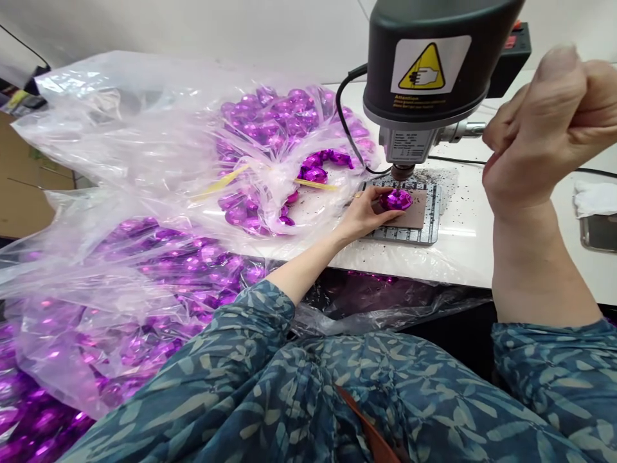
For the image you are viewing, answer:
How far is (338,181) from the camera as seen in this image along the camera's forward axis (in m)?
0.480

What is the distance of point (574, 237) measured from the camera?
0.992 ft

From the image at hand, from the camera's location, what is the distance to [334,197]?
1.360 feet

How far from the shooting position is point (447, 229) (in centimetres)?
36.8

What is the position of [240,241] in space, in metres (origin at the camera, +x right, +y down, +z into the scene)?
(-0.145, 0.028, 0.473)

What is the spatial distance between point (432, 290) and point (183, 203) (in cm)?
57.5

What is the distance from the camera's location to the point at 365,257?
1.281ft

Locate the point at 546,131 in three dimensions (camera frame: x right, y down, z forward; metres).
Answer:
(0.129, -0.072, 0.094)

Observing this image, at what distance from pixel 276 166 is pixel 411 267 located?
375 mm

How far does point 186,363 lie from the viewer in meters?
0.210

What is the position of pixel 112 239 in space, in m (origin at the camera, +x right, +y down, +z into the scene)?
(-0.398, 0.024, 0.482)

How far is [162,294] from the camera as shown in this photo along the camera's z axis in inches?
14.35

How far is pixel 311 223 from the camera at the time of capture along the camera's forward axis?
40.6 centimetres

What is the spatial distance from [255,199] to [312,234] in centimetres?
14.6

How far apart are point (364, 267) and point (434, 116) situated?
1.054ft

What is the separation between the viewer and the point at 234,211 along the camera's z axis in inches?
18.34

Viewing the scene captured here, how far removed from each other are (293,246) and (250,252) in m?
0.104
